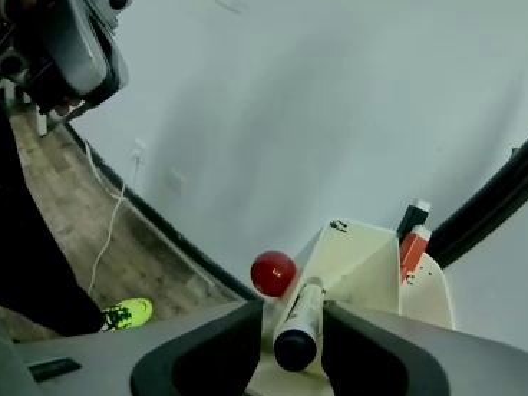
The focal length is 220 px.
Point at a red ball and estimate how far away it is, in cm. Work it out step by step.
Position in the image: (273, 273)
Endpoints: (259, 290), (286, 254)
Size in the image = √((286 - 259)² + (290 - 254)²) = 45 px
Actual size ≈ 2.9 cm
Distance from the camera = focal length × actual size / size in the image = 220 × 2.9 / 45 = 14.2 cm
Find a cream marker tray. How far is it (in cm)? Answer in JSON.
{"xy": [375, 258], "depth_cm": 16.3}
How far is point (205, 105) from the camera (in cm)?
66.4
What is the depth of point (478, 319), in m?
0.099
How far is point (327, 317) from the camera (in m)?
0.095
